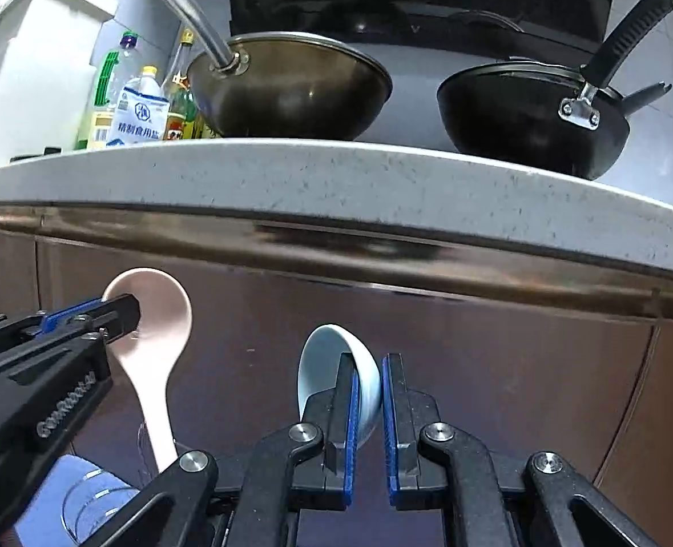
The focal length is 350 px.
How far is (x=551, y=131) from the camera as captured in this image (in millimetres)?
348

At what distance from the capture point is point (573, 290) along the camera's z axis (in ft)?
0.595

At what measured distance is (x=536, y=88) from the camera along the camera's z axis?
325 millimetres

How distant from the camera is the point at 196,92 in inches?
17.47

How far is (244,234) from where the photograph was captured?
21.4 cm

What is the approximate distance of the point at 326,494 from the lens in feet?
0.209

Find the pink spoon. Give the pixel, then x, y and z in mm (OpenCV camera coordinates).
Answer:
(157, 334), at (-91, 31, 160)

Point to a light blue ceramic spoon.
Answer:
(322,369)

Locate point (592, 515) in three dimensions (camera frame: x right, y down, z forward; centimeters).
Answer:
(4.7, 4.7, 4.1)

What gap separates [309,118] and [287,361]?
13.43 inches

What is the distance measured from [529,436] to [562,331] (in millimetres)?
81

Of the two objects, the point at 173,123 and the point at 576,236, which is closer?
the point at 576,236

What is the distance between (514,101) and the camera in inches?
13.98

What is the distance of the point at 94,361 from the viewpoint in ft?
0.315

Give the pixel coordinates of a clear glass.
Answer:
(94, 506)

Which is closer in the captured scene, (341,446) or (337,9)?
(341,446)

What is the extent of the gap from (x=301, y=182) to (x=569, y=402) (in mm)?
230

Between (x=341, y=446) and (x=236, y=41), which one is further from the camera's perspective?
(x=236, y=41)

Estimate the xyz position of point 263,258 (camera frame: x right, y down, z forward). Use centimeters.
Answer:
(-4.5, -0.9, 21.5)

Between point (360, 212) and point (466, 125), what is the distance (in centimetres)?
34.9
